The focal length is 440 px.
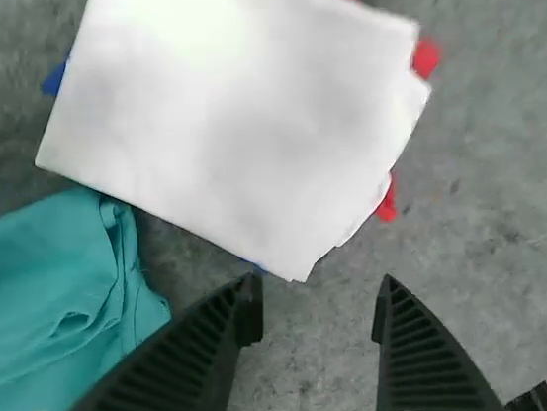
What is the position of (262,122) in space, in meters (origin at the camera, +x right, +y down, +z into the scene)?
(-0.005, -0.041, 0.224)

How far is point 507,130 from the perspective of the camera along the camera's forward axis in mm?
306

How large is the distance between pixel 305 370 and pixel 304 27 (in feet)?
0.658

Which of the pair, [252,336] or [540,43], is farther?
[540,43]

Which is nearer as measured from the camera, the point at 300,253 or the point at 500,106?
the point at 300,253

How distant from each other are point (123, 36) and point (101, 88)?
0.028 m

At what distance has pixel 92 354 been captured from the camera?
251 millimetres

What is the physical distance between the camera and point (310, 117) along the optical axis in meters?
0.219

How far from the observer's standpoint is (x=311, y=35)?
21.3 centimetres

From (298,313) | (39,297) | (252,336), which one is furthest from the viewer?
(298,313)

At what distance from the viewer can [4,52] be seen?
26.9 cm

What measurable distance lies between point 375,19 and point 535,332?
0.239 metres

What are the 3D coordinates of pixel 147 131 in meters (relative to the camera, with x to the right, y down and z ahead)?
(-0.063, -0.038, 0.231)

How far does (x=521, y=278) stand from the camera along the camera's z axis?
0.989 feet

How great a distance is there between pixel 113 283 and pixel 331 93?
0.503 feet

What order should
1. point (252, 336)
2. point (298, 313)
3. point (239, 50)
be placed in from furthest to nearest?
point (298, 313)
point (239, 50)
point (252, 336)

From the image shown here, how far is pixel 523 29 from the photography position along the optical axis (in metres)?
0.310

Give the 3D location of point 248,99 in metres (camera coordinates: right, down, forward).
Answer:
(-0.012, -0.052, 0.223)

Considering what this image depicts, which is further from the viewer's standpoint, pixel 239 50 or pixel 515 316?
pixel 515 316

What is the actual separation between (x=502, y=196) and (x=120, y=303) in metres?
0.256

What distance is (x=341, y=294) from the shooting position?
11.28 inches

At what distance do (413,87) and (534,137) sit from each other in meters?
0.157

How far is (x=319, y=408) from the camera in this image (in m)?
0.280
